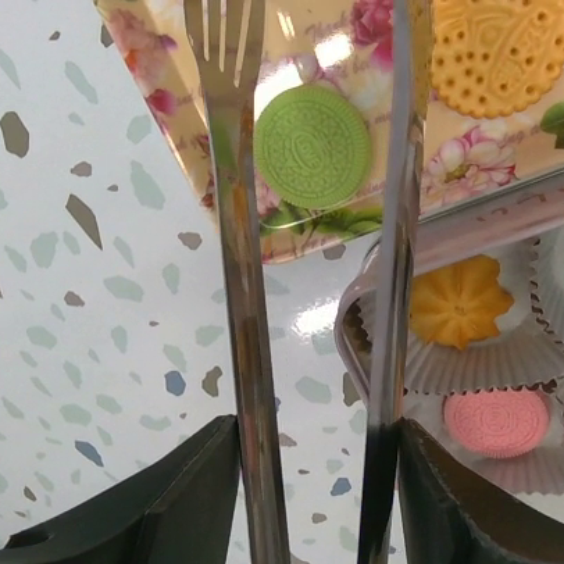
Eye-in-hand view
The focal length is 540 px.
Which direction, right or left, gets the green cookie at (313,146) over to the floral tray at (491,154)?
right

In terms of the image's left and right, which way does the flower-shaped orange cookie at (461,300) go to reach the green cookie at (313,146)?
left

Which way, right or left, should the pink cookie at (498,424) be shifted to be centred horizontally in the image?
left

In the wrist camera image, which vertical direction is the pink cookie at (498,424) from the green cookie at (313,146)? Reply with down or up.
down

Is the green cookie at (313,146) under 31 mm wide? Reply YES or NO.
NO.

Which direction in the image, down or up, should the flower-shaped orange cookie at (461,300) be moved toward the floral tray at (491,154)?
up

